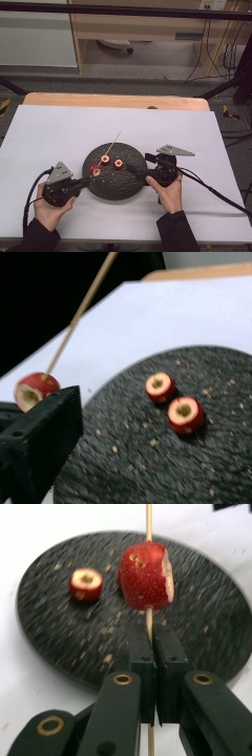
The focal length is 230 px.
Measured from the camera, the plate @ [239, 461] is 148 mm away.
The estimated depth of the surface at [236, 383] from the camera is 190 mm.
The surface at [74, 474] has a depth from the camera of 206 mm.
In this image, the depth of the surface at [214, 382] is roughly 206 mm.
